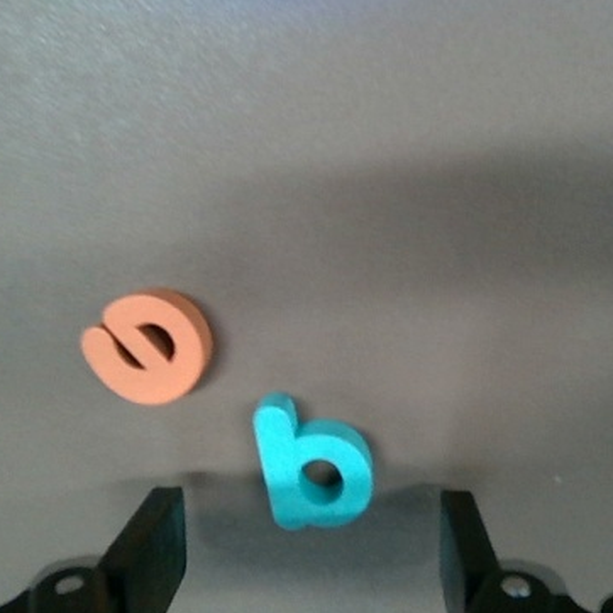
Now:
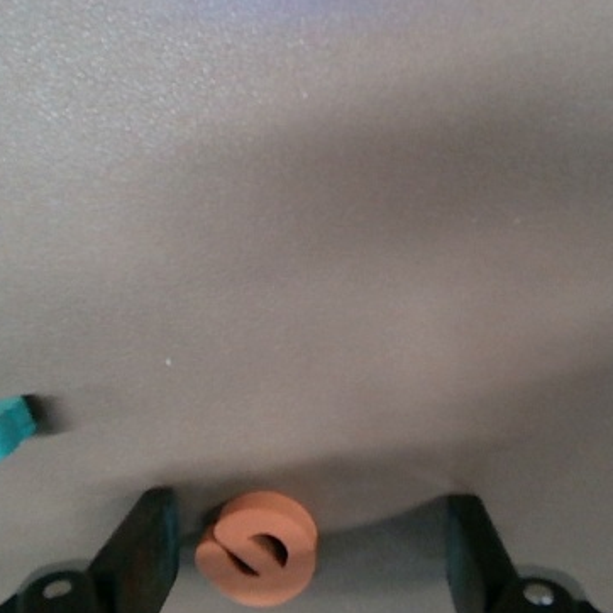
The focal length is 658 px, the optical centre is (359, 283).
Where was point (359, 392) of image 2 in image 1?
[265, 190]
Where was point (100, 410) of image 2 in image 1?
[5, 181]
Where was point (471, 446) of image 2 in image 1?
[373, 262]
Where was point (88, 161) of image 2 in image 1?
out of view
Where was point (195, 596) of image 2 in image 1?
[83, 395]
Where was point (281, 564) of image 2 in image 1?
[169, 361]
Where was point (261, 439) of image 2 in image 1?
[163, 230]
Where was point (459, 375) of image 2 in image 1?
[367, 183]
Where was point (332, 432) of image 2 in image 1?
[235, 231]
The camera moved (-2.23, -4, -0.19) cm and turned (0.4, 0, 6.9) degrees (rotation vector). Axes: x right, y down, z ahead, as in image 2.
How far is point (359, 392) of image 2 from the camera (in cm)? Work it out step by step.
Same point in image 1: (265, 190)
Lens distortion: small
Corrected for the turn = (265, 190) rotated by (-0.4, 0, -6.9) degrees = (255, 207)
Disparity in y = 207 − 392 = -185 px
Pixels from centre = 207 − 283 = -76 px
Depth = (focal length × move down − pixels from centre × move ahead) ÷ disparity = (658 × (-4) − (-76) × (-0.19)) ÷ (-185) = (-2632 − 14.44) ÷ (-185) = -2646.44 ÷ (-185) = 14.3 cm
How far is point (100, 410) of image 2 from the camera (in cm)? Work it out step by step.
Same point in image 1: (5, 181)
Lens distortion: small
Corrected for the turn = (5, 181) rotated by (-0.4, 0, -6.9) degrees = (-4, 229)
Disparity in y = 229 − 410 = -181 px
Pixels from centre = 229 − 283 = -54 px
Depth = (focal length × move down − pixels from centre × move ahead) ÷ disparity = (658 × (-4) − (-54) × (-0.19)) ÷ (-181) = (-2632 − 10.26) ÷ (-181) = -2642.26 ÷ (-181) = 14.6 cm
